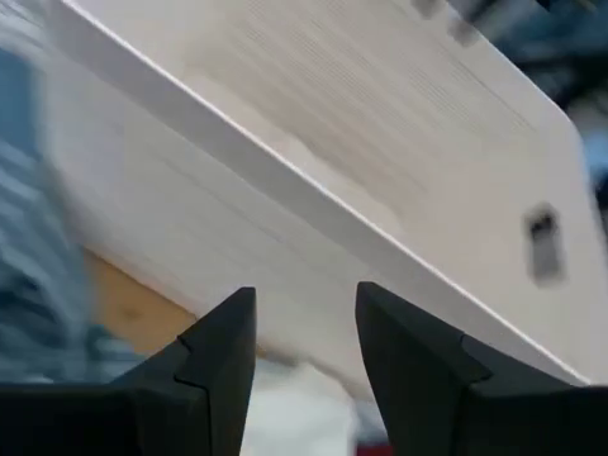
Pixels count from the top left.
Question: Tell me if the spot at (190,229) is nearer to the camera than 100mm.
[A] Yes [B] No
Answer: B

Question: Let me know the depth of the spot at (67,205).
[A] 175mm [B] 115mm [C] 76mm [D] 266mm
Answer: D

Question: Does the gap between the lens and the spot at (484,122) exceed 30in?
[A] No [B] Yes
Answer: A

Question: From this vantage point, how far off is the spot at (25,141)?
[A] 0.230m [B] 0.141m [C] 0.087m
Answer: A

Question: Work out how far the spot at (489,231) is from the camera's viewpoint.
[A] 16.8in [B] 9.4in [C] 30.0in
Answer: A

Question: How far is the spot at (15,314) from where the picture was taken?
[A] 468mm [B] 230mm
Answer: B

